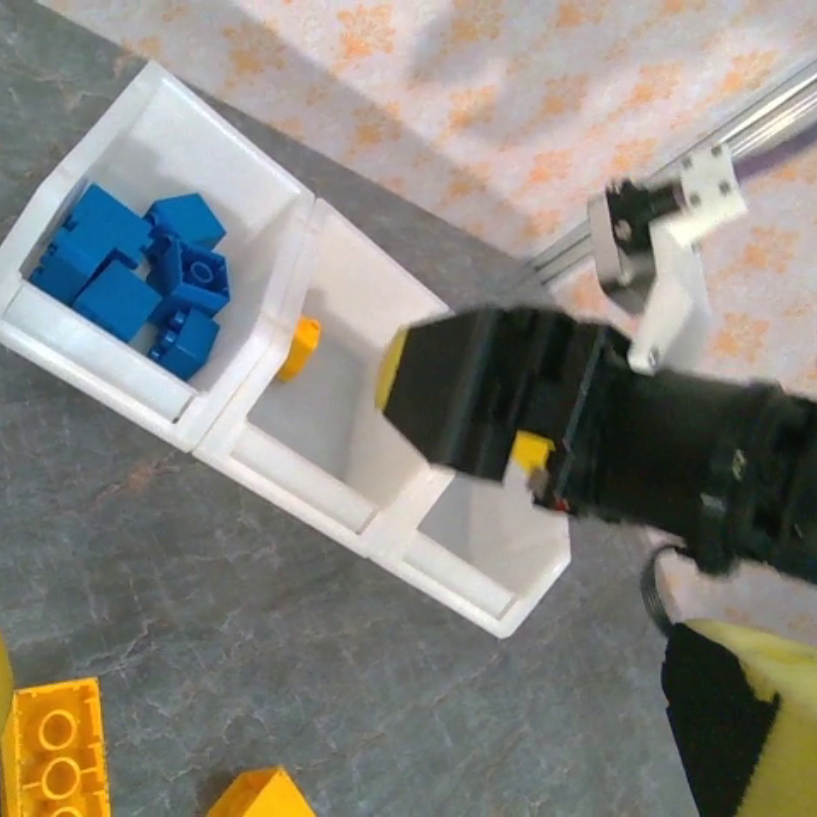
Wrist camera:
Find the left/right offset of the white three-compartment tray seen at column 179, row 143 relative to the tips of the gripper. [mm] 93 mm to the left.
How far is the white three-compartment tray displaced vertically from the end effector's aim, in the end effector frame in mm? 42 mm up.
